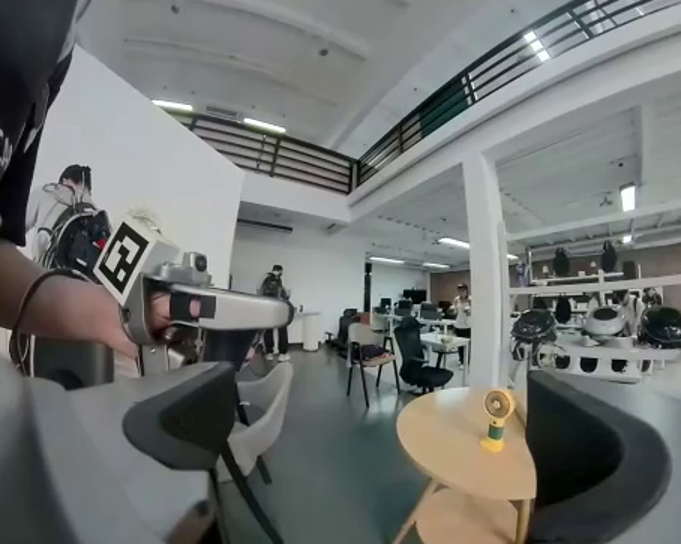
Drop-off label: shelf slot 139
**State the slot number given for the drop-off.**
Slot 139

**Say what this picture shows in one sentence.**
It shows a wide-angle view of an open workspace with chairs, a small round table holding a yellow fan, several people in the background, and gripper jaws in the foreground.

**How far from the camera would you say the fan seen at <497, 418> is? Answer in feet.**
1.4 ft

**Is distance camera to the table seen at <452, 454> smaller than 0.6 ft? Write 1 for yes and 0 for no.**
0

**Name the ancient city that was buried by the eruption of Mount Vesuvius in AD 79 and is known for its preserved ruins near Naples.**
The city was Pompeii.

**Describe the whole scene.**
This is a bright, high-ceilinged room with white walls, a grey-green floor and a railed upper level. Chairs and desks fill the room, a few people stand further back, and a round table with a small yellow fan is near the front. Someone's arm and a device with a black-and-white square marker are on the left.

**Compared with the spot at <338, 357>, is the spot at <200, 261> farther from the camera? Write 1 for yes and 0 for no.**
0

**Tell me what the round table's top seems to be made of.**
It seems to be made of light-coloured wood.

